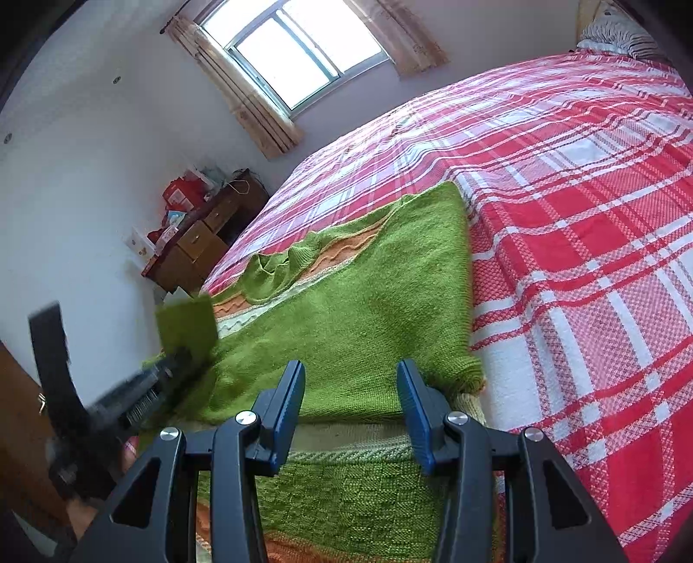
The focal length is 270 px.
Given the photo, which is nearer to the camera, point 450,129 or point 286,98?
point 450,129

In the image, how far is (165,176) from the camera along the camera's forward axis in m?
1.927

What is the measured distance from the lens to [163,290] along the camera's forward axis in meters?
1.758

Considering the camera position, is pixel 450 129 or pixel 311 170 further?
pixel 311 170

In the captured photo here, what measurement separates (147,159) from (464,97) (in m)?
2.709

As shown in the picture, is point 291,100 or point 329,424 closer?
point 329,424

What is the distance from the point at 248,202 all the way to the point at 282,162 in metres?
0.465

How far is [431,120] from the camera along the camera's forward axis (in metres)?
0.452

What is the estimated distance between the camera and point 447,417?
2.94 inches

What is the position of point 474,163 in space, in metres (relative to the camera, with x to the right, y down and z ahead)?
(0.128, -0.138, 0.227)

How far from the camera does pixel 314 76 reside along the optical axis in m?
1.588

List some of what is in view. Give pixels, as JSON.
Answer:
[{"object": "wooden door", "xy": [18, 432]}, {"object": "cuff", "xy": [186, 320]}]

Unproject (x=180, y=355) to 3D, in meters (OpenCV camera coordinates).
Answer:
(-0.159, 0.053, 0.214)

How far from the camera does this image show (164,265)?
1.544m

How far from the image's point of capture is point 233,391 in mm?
192

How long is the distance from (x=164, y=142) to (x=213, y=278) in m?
2.682

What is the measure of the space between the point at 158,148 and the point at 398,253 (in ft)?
9.824

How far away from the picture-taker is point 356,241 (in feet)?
0.844
